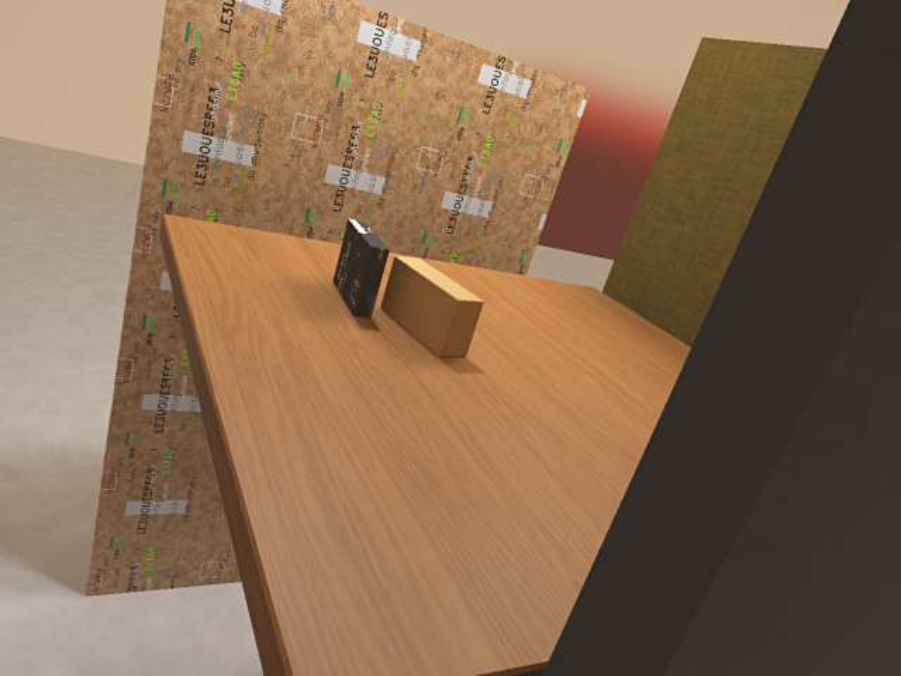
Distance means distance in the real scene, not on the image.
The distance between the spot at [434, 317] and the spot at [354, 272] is 10.7 cm.
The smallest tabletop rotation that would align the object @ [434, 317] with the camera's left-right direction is 54°.
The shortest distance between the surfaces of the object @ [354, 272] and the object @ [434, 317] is 2.0 cm.
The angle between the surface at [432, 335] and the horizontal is 90°.
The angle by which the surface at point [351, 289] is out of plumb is 1°.
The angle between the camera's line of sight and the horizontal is 19°.
